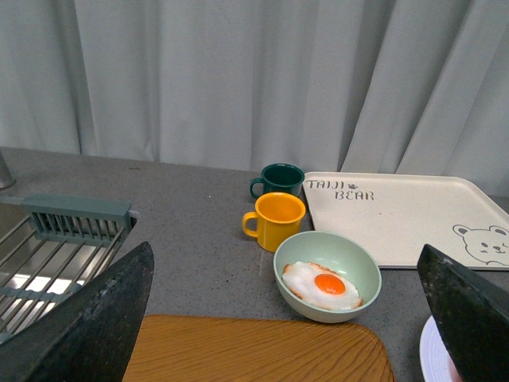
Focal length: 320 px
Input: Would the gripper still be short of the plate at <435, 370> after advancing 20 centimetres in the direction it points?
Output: no
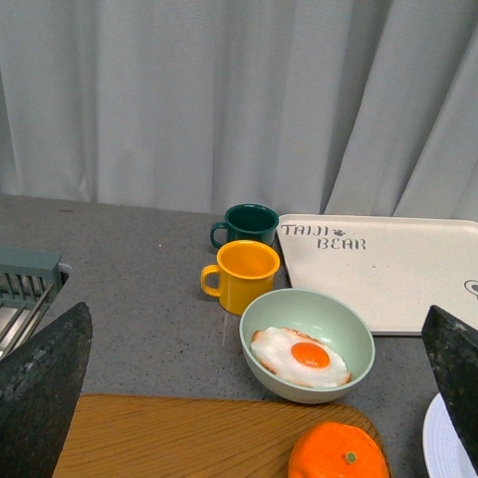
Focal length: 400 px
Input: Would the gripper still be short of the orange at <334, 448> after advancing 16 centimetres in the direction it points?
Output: no
